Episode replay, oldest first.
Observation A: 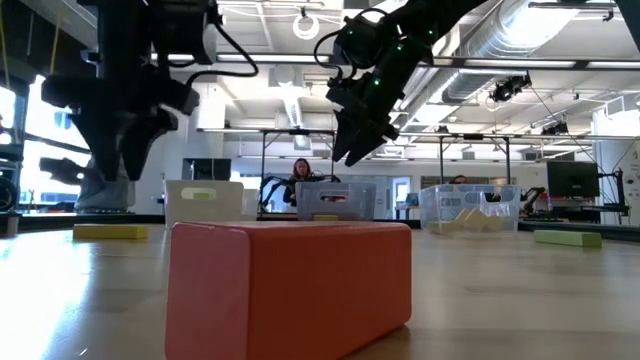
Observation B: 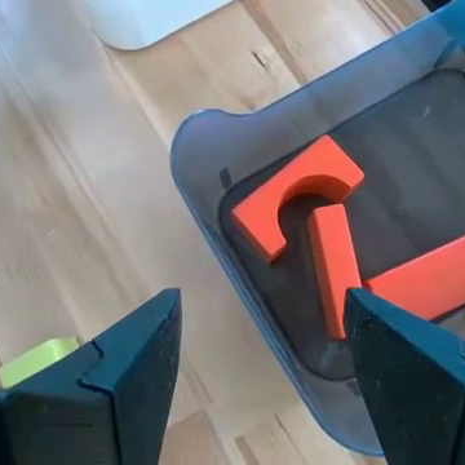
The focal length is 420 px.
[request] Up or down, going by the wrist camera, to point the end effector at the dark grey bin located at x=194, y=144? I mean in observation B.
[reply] up
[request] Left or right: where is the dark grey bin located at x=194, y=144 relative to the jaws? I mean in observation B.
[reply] left
